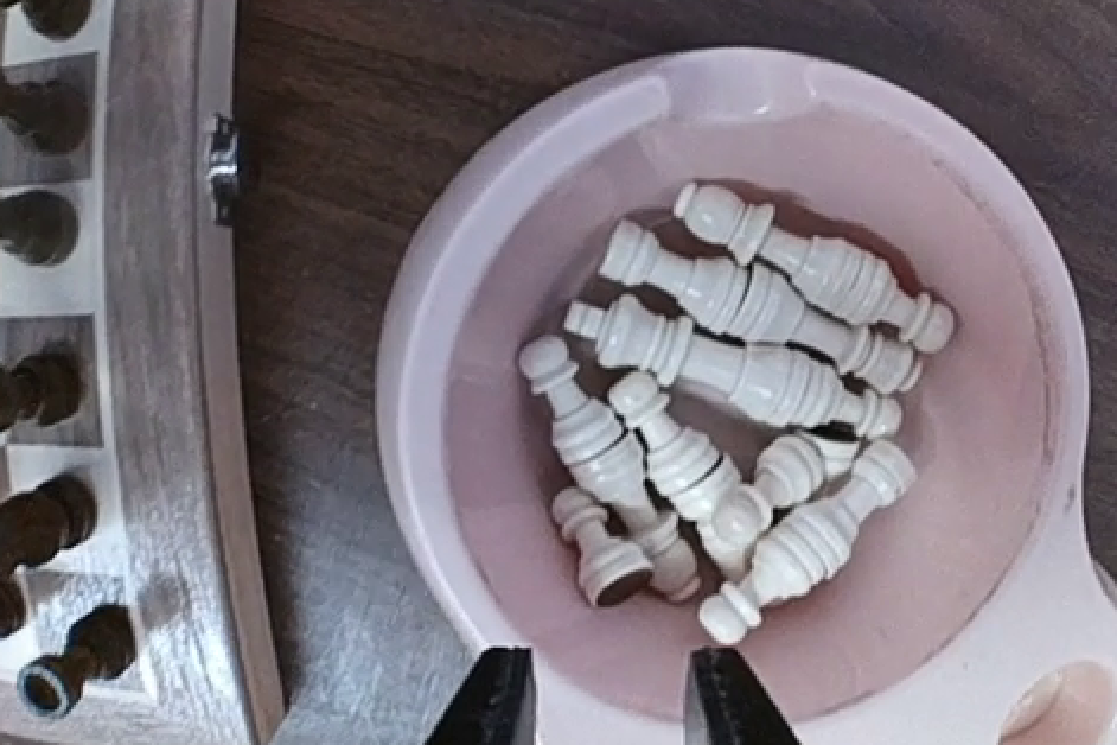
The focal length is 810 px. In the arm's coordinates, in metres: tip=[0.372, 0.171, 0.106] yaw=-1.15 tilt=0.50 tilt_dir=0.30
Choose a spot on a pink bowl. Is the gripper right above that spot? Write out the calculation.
Pink bowl: pixel (973, 625)
Where the gripper would land: (587, 539)
Offset right in the image ≈ 0.077 m
Offset up in the image ≈ -0.017 m
Image right, in the arm's axes = (cos(yaw), sin(yaw)) = (cos(-1.15), sin(-1.15)) = (0.408, -0.913)
Image up, in the arm's axes = (-sin(yaw), cos(yaw)) = (0.913, 0.408)
Move = offset right × image right + offset up × image up = 0.077 × (0.408, -0.913) + (-0.017) × (0.913, 0.408) = (0.016, -0.077) m
Target = tip + move = (0.372, 0.171) + (0.016, -0.077) = (0.388, 0.094) m
Distance to move = √(0.016² + (-0.077)²) = 0.079 m
Lined up (within 0.02 m)? 0.079 ≥ 0.02, so no
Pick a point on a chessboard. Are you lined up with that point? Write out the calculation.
Chessboard: pixel (136, 304)
Where the gripper would land: (587, 539)
Offset right in the image ≈ -0.099 m
Offset up in the image ≈ 0.052 m
Image right, in the arm's axes = (cos(yaw), sin(yaw)) = (cos(-1.15), sin(-1.15)) = (0.408, -0.913)
Image up, in the arm's axes = (-sin(yaw), cos(yaw)) = (0.913, 0.408)
Move = offset right × image right + offset up × image up = -0.099 × (0.408, -0.913) + 0.052 × (0.913, 0.408) = (0.007, 0.112) m
Target = tip + move = (0.372, 0.171) + (0.007, 0.112) = (0.379, 0.283) m
Distance to move = √(0.007² + 0.112²) = 0.112 m
Lined up (within 0.02 m)? 0.112 ≥ 0.02, so no
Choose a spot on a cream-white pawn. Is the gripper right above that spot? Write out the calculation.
Cream-white pawn: pixel (847, 281)
Where the gripper would land: (587, 539)
Offset right in the image ≈ 0.058 m
Offset up in the image ≈ 0.055 m
Image right, in the arm's axes = (cos(yaw), sin(yaw)) = (cos(-1.15), sin(-1.15)) = (0.408, -0.913)
Image up, in the arm's axes = (-sin(yaw), cos(yaw)) = (0.913, 0.408)
Move = offset right × image right + offset up × image up = 0.058 × (0.408, -0.913) + 0.055 × (0.913, 0.408) = (0.074, -0.031) m
Target = tip + move = (0.372, 0.171) + (0.074, -0.031) = (0.446, 0.140) m
Distance to move = √(0.074² + (-0.031)²) = 0.080 m
Lined up (within 0.02 m)? 0.080 ≥ 0.02, so no
